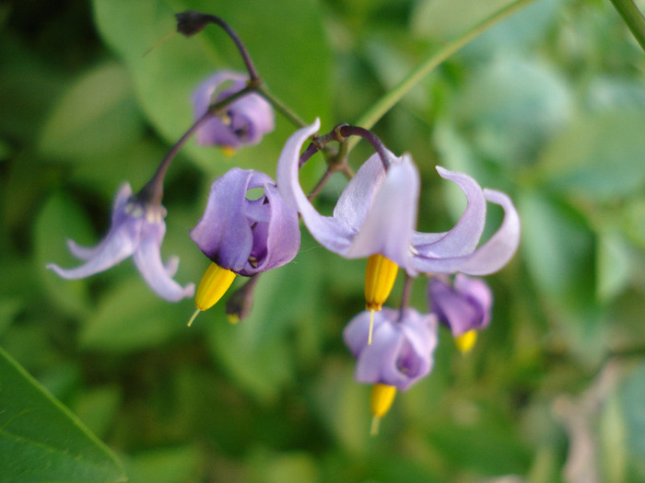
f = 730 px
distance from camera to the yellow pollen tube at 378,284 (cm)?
6.2cm

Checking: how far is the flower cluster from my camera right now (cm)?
5.9cm

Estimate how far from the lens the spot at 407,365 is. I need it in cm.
8.3cm

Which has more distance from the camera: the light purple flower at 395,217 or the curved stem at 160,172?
the curved stem

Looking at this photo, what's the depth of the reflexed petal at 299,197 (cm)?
5.4cm

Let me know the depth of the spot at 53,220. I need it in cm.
10.1cm

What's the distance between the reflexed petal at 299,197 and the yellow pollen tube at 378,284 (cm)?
1.2cm

